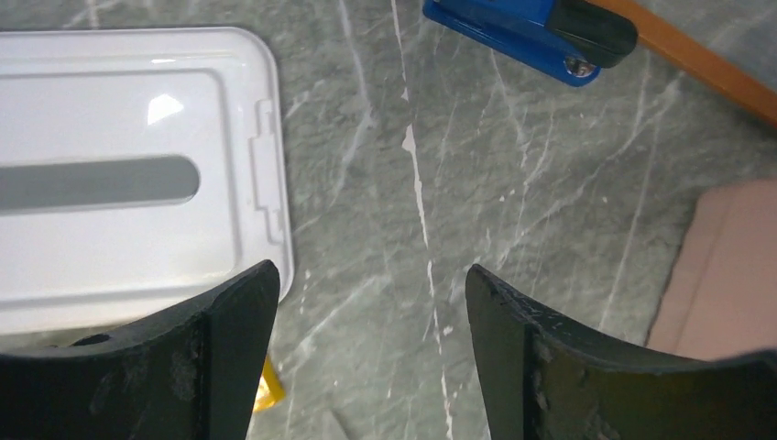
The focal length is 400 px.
- If the camera were pointing due north, would the blue stapler @ [567, 37] be east or west of the white plastic storage-box lid @ [144, 203]?
- east
- If the image were mirrored left-to-right, which side would the white plastic storage-box lid @ [144, 203] be on relative to the blue stapler @ [567, 37], left or right?
- right
- Taking image rows numbered from the top, is the row of the blue stapler @ [567, 37] minus the row of the white plastic storage-box lid @ [144, 203] positive or negative?
- negative
